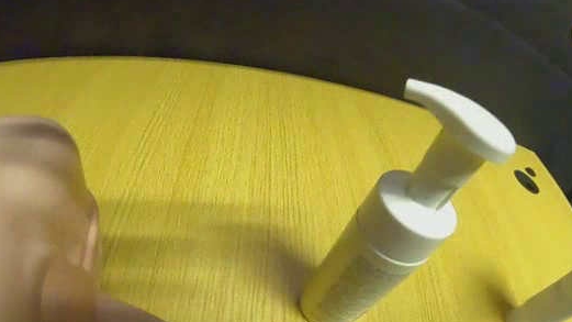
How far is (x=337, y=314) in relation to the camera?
20.3 cm

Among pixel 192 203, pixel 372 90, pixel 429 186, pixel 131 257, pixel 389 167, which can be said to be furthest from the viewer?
pixel 372 90

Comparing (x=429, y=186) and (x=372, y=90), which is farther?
(x=372, y=90)

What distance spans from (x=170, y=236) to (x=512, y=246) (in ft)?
1.239

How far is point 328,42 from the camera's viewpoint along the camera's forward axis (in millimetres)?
460

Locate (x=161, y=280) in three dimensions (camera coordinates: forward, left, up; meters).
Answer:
(0.224, 0.087, -0.091)

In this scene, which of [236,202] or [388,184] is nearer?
[388,184]

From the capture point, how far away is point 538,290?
1.020 ft

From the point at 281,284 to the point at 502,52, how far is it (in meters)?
0.480

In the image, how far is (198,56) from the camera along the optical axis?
488mm

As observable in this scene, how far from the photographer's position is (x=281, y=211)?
0.991 feet

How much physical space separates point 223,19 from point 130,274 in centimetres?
36.8

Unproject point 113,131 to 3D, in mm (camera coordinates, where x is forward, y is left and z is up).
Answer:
(342, 175, 45)

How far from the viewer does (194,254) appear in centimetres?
24.8

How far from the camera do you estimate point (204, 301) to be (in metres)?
0.218

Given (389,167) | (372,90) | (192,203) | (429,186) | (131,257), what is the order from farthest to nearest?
(372,90)
(389,167)
(192,203)
(131,257)
(429,186)

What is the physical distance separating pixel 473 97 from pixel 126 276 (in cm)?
56.0

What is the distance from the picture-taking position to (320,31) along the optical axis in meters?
0.443

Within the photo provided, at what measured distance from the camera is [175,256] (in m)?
0.243

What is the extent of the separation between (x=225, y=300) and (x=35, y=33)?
50.2cm

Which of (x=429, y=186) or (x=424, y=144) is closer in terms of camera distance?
(x=429, y=186)

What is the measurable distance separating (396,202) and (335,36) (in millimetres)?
367

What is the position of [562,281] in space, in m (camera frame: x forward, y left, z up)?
(0.220, -0.243, -0.092)
